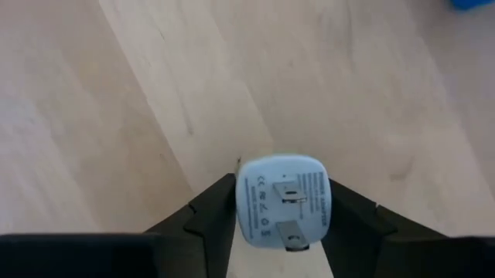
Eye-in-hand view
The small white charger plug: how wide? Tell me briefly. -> roughly 30mm
